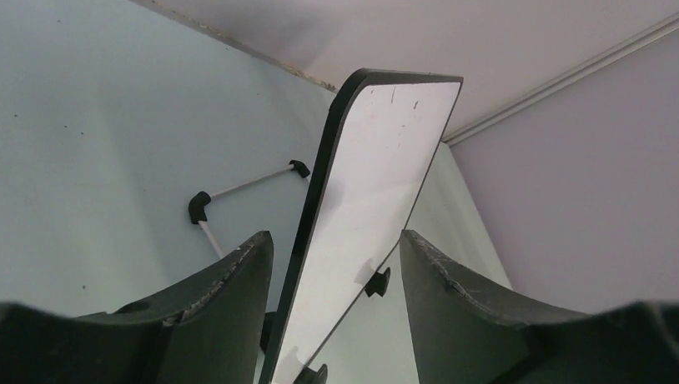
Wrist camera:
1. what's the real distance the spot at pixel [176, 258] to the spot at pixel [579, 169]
Around 92.0 cm.
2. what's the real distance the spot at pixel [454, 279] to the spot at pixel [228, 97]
Around 31.6 cm.
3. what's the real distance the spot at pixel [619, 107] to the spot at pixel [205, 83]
Around 90.2 cm.
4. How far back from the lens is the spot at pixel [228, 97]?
The depth is 35.0 cm.
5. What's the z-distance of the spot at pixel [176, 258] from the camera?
The spot at pixel [176, 258] sits about 24.0 cm away.
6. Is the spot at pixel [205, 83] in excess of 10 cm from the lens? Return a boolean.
True
